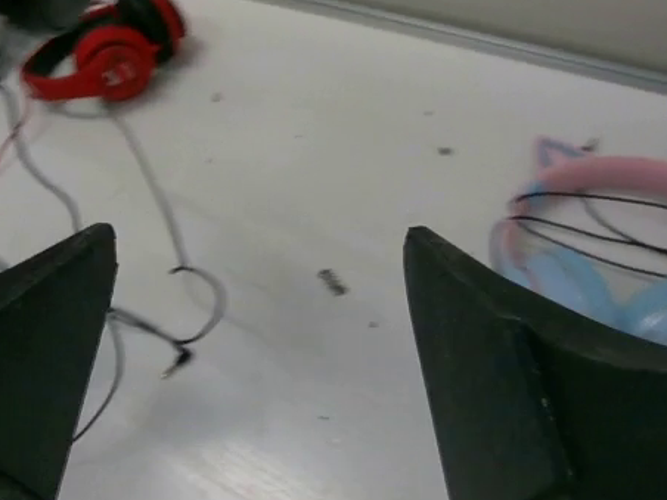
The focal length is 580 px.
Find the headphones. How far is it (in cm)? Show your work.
Position in the image: (130, 36)
Edge pixels: (46, 101), (176, 9)
Size in pixels = √((176 - 46)² + (101 - 9)²) = 159 px
Real size ≈ 17.5 cm
Depth = focal length · real size / size in pixels = 580 · 17.5 / 159 = 63.8 cm
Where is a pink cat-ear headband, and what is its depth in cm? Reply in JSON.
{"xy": [567, 168], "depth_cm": 46.2}
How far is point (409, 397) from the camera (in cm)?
39.7
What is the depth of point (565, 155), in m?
0.475
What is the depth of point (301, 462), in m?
0.383
